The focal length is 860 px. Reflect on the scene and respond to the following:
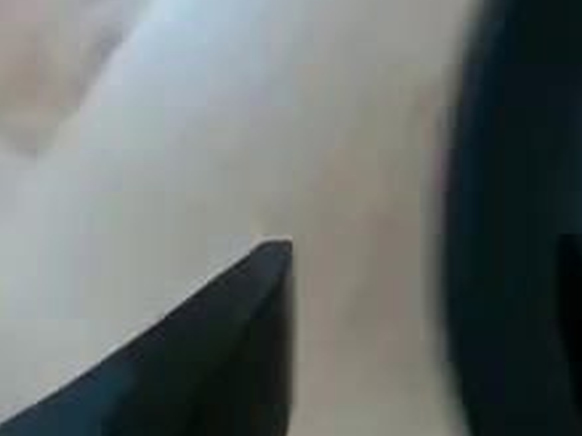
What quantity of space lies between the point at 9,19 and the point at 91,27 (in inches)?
0.63

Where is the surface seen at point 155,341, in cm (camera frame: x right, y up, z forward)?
(-1.2, -1.1, 7.8)

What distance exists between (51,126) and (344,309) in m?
0.07

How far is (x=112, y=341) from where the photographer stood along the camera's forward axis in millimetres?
174

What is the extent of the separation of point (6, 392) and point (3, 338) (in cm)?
1.1

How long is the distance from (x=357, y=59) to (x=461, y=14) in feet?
0.07

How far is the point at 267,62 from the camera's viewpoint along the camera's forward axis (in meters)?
0.17

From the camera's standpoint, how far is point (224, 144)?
0.17m

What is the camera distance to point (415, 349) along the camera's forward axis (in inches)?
6.82

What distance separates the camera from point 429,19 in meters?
0.16

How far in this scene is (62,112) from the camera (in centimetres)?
16.8

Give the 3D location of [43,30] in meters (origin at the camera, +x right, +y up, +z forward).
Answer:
(-0.048, 0.036, 0.166)

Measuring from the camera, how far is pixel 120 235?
6.75 inches

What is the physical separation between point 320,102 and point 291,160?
0.01 m

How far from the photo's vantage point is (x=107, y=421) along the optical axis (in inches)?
2.53

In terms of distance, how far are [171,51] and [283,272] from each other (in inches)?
3.29

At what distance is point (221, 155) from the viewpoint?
16.9cm

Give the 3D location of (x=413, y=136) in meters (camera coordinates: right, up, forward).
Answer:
(0.024, 0.016, 0.168)
